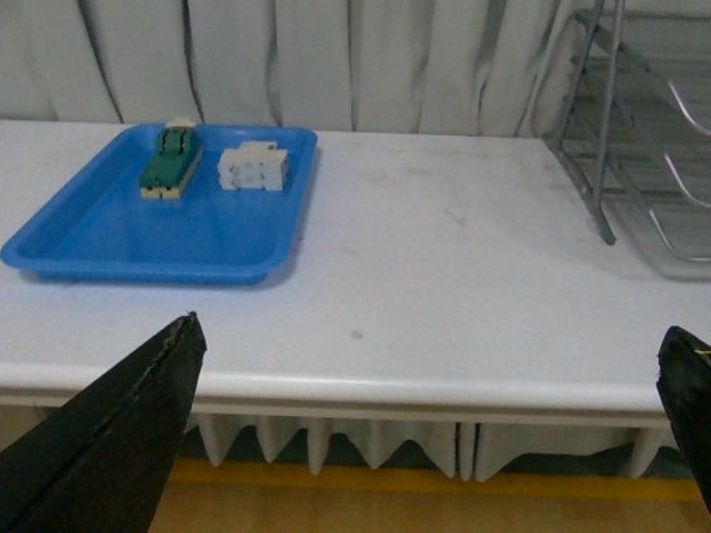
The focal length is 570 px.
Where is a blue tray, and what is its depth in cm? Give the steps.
Location: (98, 230)
Edge pixels: (50, 200), (301, 207)
Size in the image = sqrt((301 - 50)^2 + (207 - 200)^2) = 251 px
True size: about 26.4 cm
Distance = focal length * true size / size in the image = 570 * 26.4 / 251 = 60.0 cm
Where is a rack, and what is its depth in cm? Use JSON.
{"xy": [672, 99], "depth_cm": 48.6}
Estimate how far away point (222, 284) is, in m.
0.523
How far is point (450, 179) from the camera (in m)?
0.715
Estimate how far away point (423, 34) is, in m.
0.744
